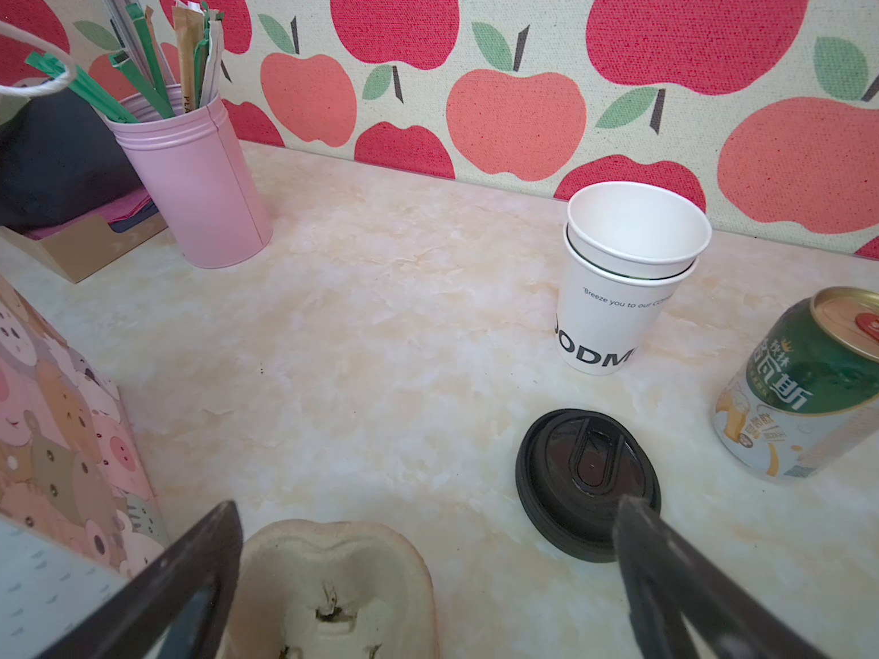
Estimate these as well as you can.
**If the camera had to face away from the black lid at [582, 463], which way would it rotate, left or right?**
Left.

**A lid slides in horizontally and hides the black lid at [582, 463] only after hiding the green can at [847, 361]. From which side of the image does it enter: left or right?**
Right.

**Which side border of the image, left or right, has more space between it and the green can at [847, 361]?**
Left.

